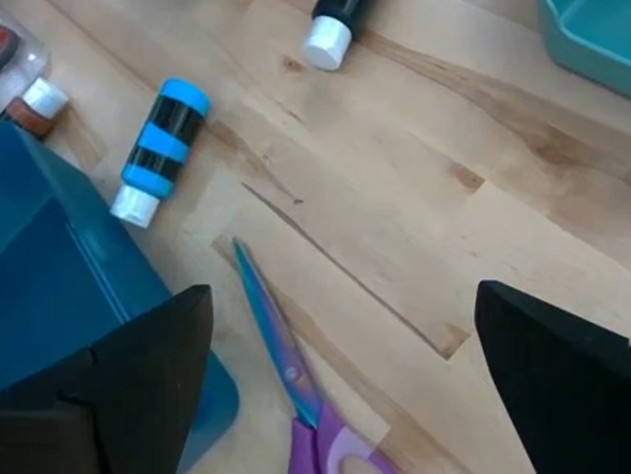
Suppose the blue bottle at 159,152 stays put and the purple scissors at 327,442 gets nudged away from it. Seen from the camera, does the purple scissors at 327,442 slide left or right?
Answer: Right.
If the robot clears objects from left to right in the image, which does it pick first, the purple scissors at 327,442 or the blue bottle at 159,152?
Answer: The blue bottle.
